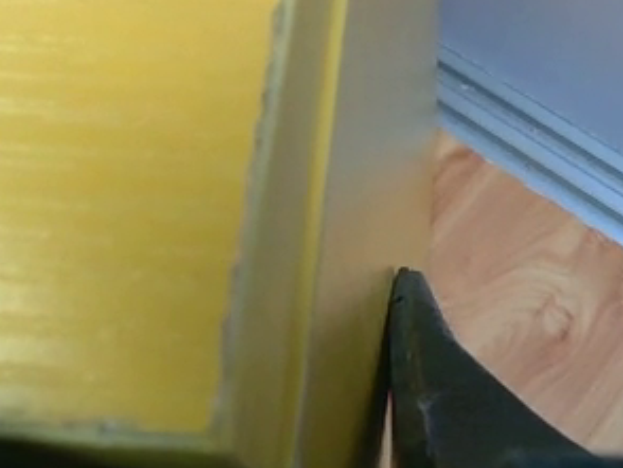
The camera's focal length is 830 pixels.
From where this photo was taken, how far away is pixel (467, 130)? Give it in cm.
47.0
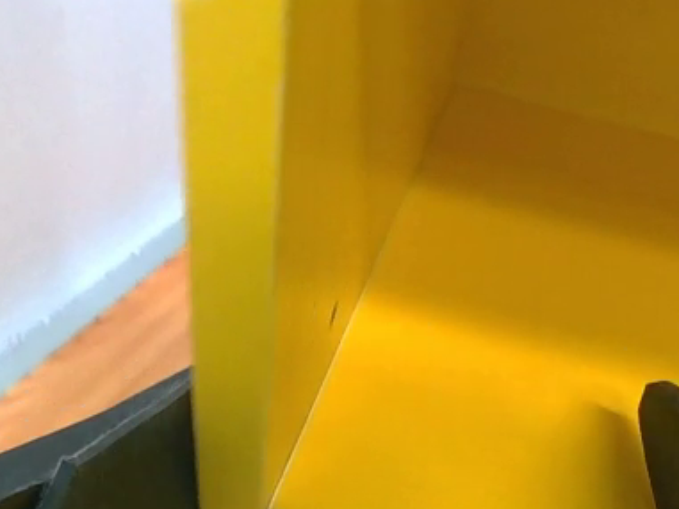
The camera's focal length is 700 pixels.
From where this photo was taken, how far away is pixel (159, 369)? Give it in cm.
40.6
